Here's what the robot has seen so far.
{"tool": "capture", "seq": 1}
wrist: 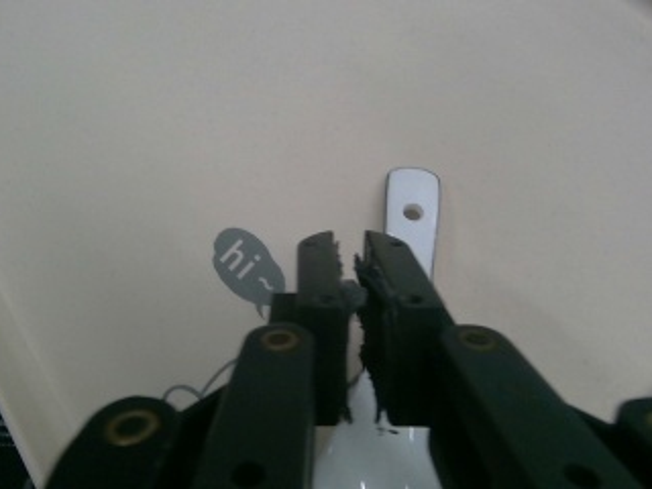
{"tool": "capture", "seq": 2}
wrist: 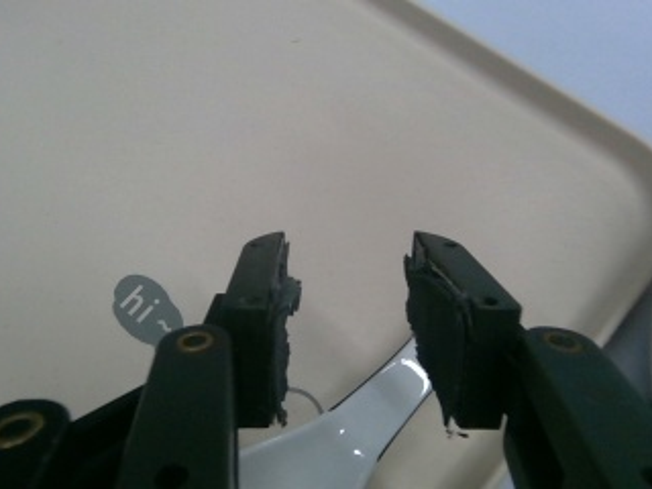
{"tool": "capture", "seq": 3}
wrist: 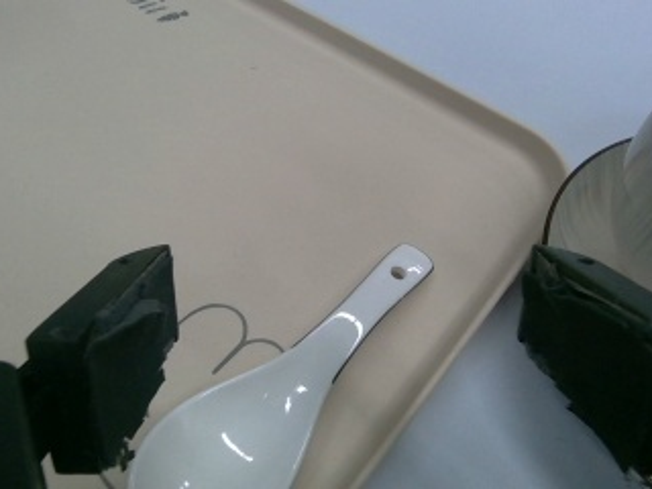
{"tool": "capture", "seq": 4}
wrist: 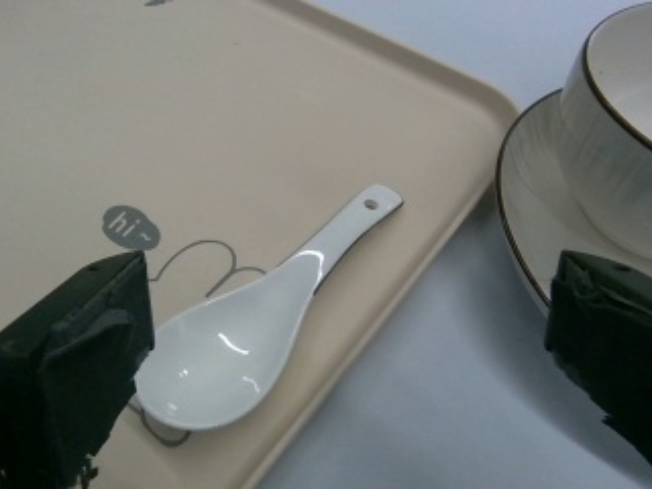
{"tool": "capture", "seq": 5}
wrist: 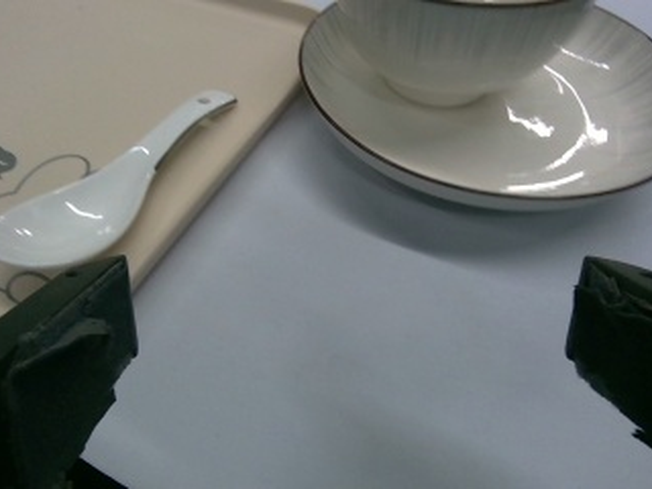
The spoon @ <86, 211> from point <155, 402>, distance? ~8.2 centimeters
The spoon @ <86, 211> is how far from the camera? ~17.4 centimeters
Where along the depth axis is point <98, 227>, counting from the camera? ~16.9 centimeters
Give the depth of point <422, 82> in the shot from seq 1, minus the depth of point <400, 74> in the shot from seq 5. -3.1 centimeters
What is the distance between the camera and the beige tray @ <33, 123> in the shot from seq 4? ~23.2 centimeters
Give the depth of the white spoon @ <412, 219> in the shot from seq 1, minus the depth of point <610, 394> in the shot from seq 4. 7.4 centimeters
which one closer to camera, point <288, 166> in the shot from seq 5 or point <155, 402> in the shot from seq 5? point <155, 402> in the shot from seq 5
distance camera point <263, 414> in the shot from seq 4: ~15.5 centimeters
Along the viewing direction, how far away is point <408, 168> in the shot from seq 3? ~21.8 centimeters
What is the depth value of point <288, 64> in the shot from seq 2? ~20.9 centimeters
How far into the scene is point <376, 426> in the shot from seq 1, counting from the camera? ~10.6 centimeters
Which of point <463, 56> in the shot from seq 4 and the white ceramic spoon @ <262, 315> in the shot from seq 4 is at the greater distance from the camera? point <463, 56> in the shot from seq 4
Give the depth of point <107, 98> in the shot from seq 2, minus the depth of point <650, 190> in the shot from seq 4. 6.0 centimeters
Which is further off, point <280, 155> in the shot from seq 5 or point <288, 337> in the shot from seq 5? point <280, 155> in the shot from seq 5
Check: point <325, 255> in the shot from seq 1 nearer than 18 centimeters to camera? yes
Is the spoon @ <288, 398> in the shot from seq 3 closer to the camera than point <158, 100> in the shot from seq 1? yes
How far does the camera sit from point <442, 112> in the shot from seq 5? ~22.8 centimeters
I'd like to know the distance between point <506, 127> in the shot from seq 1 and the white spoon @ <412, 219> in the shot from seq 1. ~4.8 centimeters
